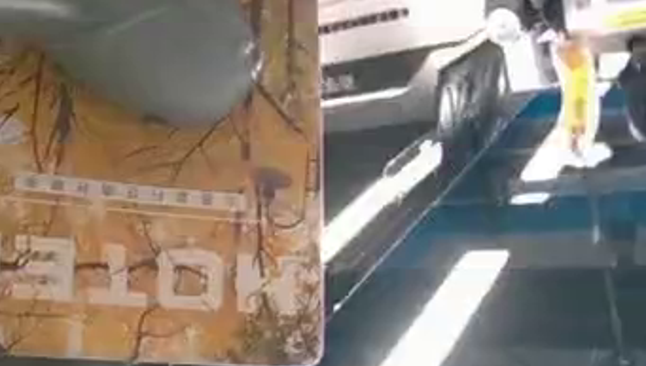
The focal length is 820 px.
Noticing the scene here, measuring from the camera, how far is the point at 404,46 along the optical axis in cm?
654.6

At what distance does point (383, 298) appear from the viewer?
141.77 inches

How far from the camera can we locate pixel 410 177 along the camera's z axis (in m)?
4.669

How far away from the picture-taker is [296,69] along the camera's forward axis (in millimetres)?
126

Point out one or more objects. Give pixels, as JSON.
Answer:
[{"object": "orange hotel card", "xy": [127, 224]}]

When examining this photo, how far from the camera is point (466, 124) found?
197.37 inches

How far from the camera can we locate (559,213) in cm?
393.5

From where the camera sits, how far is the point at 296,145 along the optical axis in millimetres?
123

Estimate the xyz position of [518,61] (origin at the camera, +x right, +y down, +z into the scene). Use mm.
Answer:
(1305, -824, 5850)

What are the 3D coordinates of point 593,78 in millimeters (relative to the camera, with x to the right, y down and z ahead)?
(581, -226, 1885)

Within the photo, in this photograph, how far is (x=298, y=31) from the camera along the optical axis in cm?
12.8
